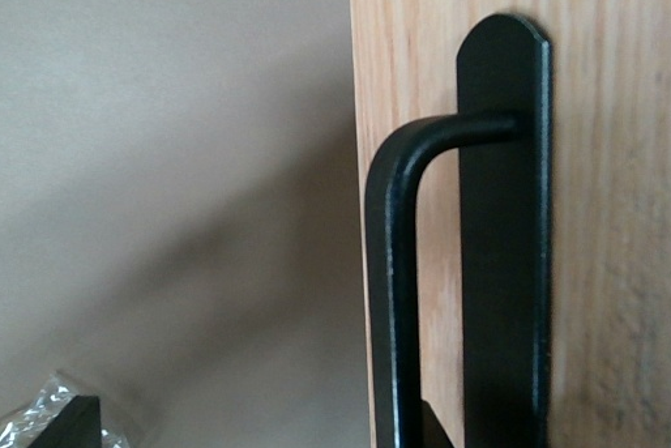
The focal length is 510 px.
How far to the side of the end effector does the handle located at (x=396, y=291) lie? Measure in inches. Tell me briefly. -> Approximately 1.4 inches right.
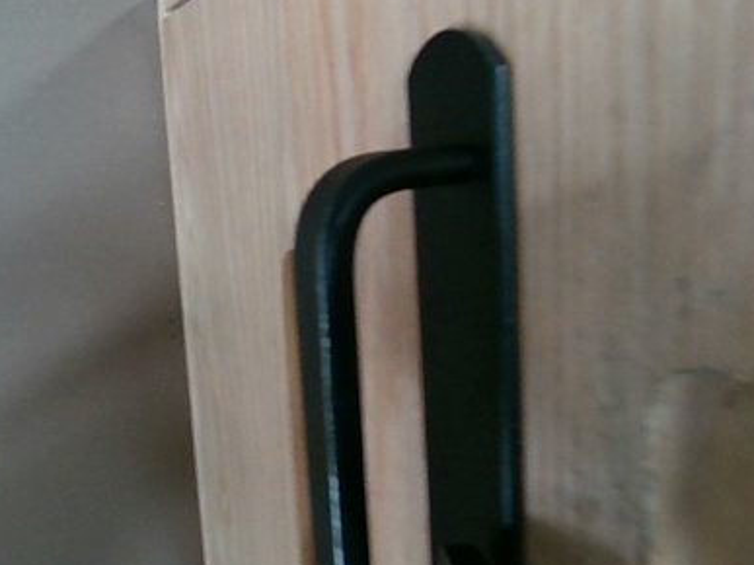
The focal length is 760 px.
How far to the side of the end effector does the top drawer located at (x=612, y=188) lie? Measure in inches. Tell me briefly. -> Approximately 2.5 inches right.
